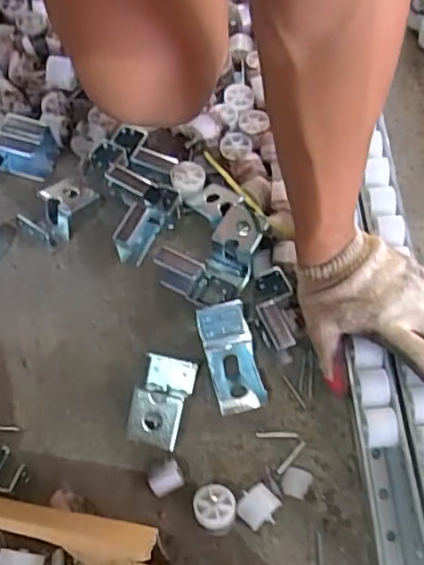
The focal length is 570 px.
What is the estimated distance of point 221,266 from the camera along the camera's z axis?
60.9cm

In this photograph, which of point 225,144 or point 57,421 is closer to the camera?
point 57,421

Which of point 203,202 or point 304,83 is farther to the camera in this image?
point 203,202

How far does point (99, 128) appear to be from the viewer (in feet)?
2.217

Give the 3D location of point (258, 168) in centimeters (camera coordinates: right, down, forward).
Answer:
(5.0, -12.0, 63.6)

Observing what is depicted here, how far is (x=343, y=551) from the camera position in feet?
1.527

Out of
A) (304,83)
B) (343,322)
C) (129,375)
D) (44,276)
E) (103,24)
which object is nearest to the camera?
(304,83)

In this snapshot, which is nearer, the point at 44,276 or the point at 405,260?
the point at 405,260

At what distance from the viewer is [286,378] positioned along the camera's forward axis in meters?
0.545

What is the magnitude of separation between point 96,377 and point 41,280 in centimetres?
12.7

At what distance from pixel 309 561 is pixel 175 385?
196 mm

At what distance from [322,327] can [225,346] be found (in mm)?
93

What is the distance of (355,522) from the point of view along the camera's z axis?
47.6 cm

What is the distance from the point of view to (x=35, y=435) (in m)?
0.526

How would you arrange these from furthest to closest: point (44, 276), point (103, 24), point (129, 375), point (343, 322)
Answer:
point (44, 276) → point (129, 375) → point (343, 322) → point (103, 24)

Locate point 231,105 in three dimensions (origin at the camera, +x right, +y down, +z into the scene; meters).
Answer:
(0.023, -0.199, 0.689)

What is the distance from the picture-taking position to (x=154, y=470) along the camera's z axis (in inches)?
19.17

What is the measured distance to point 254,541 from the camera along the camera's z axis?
0.471 metres

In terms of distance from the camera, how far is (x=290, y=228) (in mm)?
597

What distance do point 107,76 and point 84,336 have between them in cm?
24.2

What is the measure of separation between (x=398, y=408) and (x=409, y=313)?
0.084 m

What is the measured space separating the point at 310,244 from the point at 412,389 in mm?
158

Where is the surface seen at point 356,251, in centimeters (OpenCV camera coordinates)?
(13.0, -2.6, 52.0)
